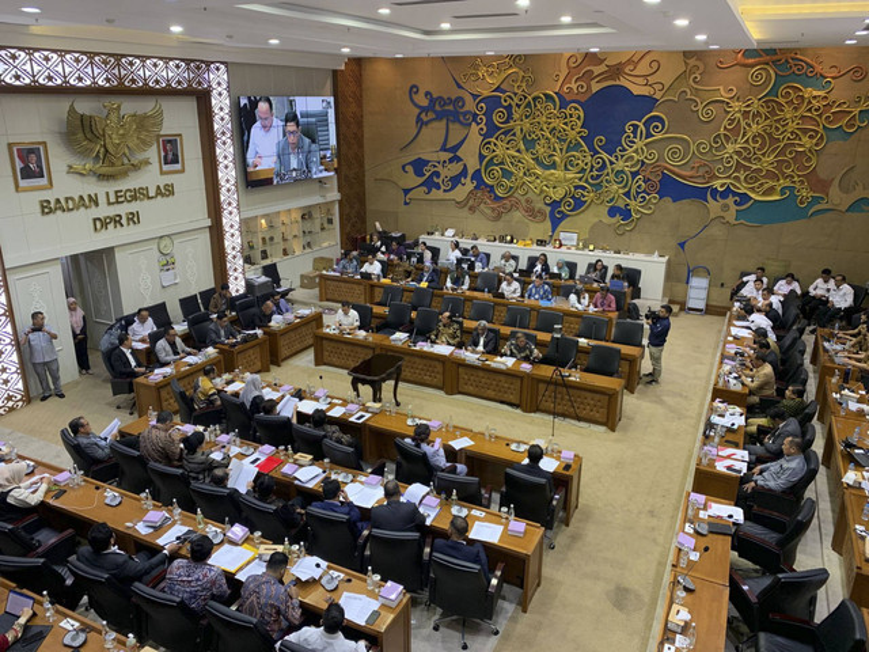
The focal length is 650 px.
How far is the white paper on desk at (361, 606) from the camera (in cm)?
519.7
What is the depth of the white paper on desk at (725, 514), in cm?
645.3
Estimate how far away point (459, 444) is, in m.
7.941
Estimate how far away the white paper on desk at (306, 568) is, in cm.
560.2
